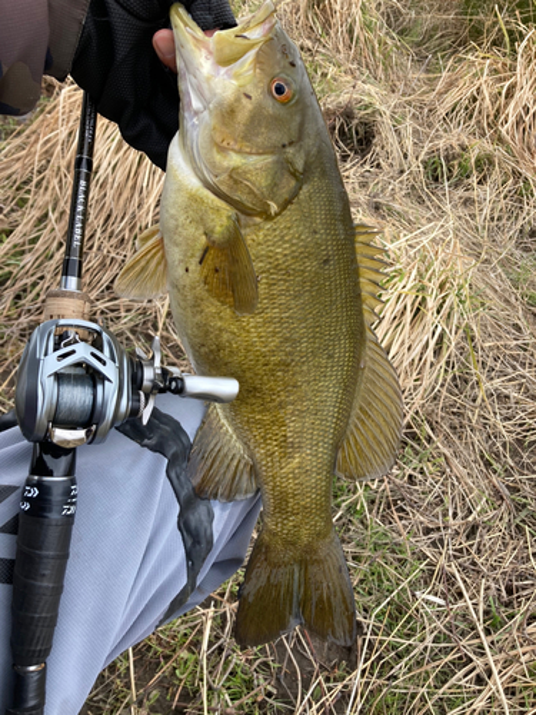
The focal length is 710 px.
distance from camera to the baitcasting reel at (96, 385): 37.4 cm
